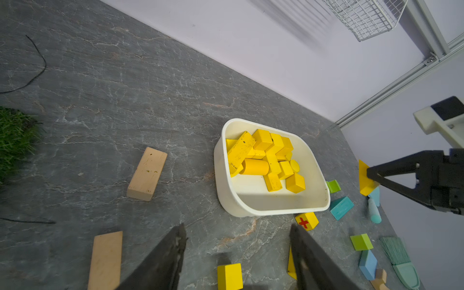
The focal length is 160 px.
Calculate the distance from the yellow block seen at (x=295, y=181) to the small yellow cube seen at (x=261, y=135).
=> ~126mm
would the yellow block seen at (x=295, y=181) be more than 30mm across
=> yes
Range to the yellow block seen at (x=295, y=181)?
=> ~357mm
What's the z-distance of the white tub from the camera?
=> ~327mm
